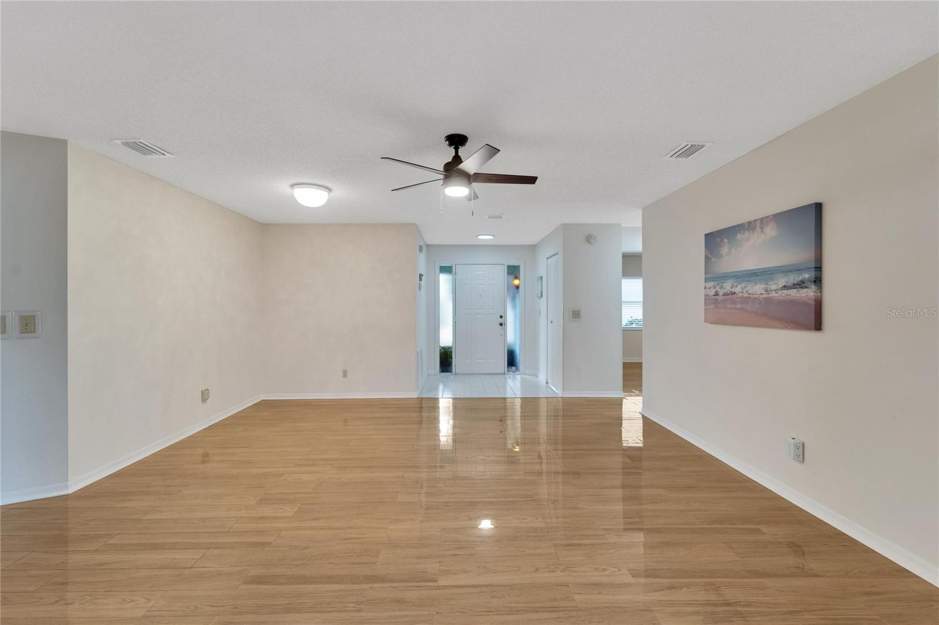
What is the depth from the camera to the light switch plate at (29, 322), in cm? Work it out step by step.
Edges: (14, 324), (41, 324)
Physical size parallel to the image plane ~ 17.4 cm
Apparent size = 41 - 14 = 27 px
Focal length ~ 430 px
Distance from the camera = focal length * physical size / apparent size = 430 * 17.4 / 27 = 277.1 cm
